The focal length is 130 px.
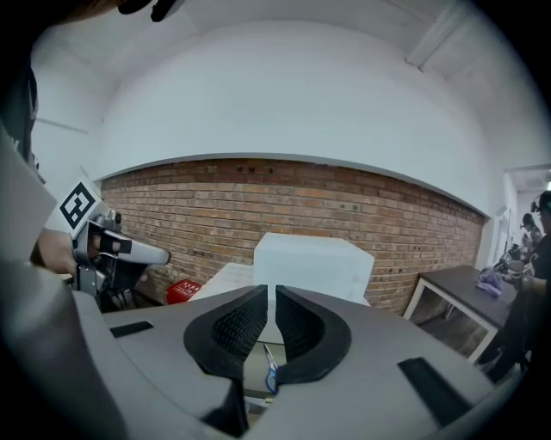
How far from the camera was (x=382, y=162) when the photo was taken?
1.857ft

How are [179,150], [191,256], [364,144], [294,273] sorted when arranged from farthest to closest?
[191,256], [179,150], [364,144], [294,273]

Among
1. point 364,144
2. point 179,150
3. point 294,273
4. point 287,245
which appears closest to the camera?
point 294,273

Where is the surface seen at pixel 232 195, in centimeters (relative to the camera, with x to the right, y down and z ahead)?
(-26.4, -15.1, 80.0)

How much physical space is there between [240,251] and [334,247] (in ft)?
1.874

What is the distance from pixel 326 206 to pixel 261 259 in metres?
0.521

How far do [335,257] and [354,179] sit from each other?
561 mm

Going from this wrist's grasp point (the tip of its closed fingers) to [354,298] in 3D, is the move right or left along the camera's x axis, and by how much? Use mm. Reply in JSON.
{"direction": "right", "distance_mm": 333}

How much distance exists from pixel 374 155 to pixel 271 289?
0.836 metres

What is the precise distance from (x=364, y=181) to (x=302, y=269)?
687 millimetres

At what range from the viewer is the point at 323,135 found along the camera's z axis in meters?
0.586

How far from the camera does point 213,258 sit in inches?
33.38

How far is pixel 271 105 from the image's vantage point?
592mm

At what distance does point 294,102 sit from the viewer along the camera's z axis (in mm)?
580

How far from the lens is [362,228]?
2.431ft

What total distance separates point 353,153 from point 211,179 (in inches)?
34.15

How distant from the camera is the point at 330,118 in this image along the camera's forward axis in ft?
1.878

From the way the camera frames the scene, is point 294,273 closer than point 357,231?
Yes

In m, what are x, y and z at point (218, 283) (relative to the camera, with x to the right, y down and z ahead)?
(-0.290, 0.332, 0.605)

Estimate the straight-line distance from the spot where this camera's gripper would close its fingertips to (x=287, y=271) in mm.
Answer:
370

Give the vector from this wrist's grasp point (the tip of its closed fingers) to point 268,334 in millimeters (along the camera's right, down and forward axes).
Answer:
(-11, 284, 200)

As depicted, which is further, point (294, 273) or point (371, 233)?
point (371, 233)

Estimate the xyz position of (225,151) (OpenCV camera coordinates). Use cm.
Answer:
(-26.1, -36.5, 63.4)

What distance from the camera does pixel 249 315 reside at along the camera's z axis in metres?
0.080

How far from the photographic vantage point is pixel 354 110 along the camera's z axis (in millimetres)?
552

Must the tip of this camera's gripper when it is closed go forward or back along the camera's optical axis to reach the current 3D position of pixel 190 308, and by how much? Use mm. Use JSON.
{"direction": "back", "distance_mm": 46}

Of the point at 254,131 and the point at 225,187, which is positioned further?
the point at 225,187
